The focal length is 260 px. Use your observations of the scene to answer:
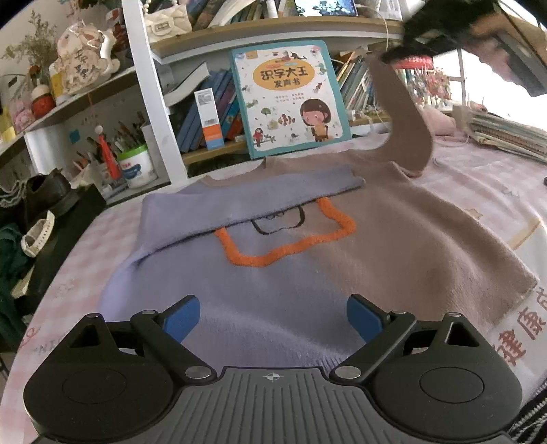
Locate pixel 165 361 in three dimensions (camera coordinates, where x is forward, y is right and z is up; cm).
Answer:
(6.2, -3.1, -3.6)

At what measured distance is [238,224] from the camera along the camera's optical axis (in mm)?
296

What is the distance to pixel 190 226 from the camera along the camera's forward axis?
0.30m

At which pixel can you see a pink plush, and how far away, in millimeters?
[441, 121], 499 millimeters

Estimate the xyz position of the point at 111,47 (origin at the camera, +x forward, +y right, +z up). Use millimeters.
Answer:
(369, -368, 429)

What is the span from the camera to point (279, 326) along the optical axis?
0.16 metres

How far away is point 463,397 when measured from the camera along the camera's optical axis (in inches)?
1.53

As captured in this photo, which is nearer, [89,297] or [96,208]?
[89,297]

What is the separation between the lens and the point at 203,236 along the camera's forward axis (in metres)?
0.29

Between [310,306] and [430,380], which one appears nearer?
[430,380]

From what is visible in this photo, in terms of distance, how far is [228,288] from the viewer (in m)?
0.21

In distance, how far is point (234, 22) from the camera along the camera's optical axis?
45.6 centimetres

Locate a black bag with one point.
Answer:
[45,191]

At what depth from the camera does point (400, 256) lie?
196 mm

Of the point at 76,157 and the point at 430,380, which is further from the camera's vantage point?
the point at 76,157

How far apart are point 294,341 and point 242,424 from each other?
111 millimetres

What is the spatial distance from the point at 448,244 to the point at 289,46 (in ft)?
1.87

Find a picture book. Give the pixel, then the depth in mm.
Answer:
(290, 98), 523 mm

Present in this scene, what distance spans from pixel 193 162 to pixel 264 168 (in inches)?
7.93

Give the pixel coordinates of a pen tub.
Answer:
(136, 169)

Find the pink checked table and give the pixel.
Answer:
(505, 191)

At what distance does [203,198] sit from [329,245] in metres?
0.22
